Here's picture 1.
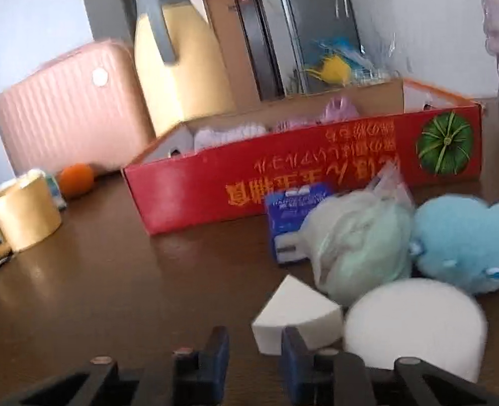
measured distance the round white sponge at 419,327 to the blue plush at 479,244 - 2.9 inches
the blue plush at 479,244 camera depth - 6.6 inches
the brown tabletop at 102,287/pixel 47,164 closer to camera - the brown tabletop at 102,287
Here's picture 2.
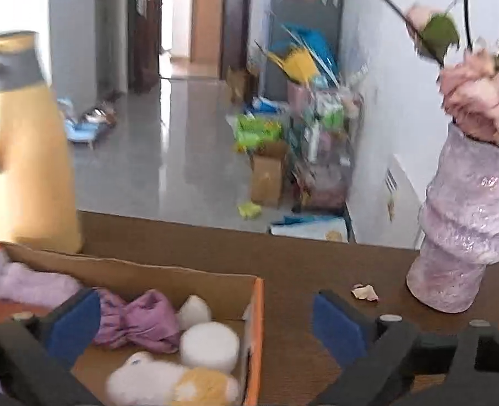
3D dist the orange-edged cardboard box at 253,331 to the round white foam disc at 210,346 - 2.0 inches
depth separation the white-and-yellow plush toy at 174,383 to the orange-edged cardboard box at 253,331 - 2.1 inches
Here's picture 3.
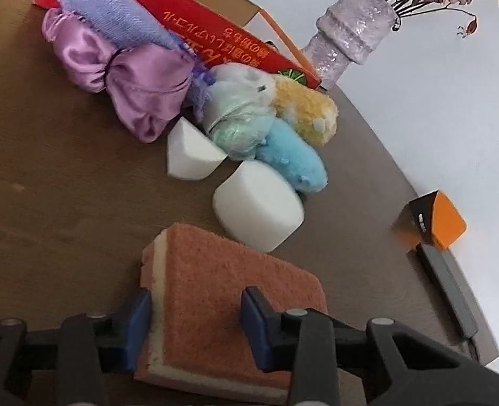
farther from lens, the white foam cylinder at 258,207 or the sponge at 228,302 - the white foam cylinder
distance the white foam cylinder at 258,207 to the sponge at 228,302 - 4.3 inches
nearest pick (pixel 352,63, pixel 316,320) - pixel 316,320
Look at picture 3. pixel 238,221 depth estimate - 10.1 inches
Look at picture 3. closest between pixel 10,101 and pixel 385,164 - pixel 10,101
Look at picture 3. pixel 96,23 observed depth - 9.4 inches
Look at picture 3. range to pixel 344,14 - 29.3 inches
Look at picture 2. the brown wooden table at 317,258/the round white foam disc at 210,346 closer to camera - the round white foam disc
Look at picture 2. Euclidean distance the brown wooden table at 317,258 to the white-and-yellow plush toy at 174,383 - 13.0 inches
